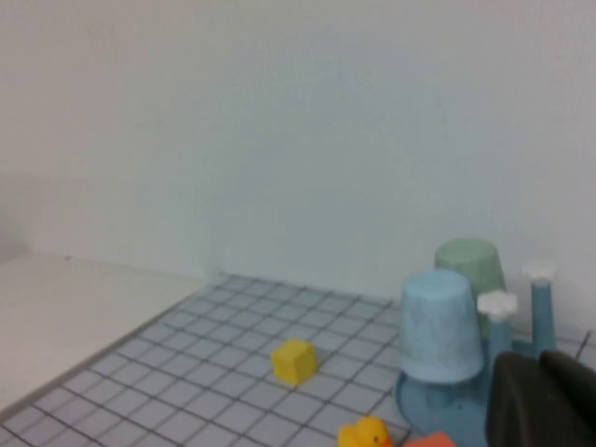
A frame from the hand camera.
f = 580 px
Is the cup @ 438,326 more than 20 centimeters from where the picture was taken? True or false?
true
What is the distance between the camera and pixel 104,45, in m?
Approximately 0.794 meters.
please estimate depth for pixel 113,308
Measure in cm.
Around 81.6 centimeters.
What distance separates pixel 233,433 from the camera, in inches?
It's about 20.9 inches away.
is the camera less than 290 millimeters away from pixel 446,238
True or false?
false
